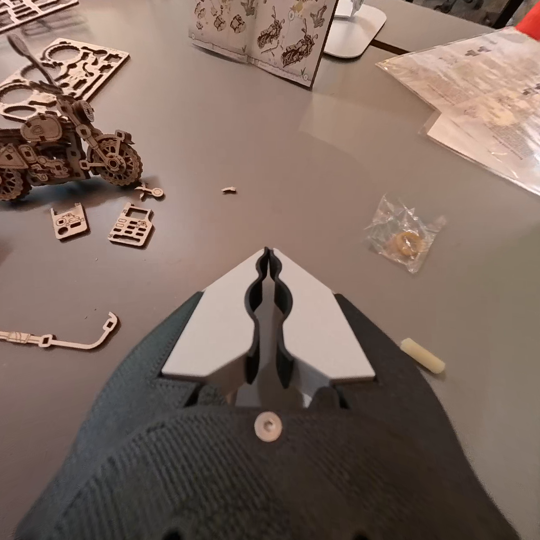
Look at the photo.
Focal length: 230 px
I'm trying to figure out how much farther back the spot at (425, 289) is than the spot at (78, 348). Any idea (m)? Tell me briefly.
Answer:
0.031 m, approximately.
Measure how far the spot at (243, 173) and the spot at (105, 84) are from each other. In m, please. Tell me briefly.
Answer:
approx 0.198 m
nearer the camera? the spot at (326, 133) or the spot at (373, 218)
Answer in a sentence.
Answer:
The nearer one is the spot at (373, 218).
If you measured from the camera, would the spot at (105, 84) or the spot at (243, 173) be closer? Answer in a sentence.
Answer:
The spot at (243, 173) is the nearer one.
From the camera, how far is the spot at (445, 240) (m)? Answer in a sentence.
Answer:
That's 0.196 m.
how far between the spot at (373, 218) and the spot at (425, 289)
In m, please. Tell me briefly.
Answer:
Around 0.072 m.
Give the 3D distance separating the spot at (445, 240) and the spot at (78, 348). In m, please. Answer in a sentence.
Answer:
My estimate is 0.289 m.
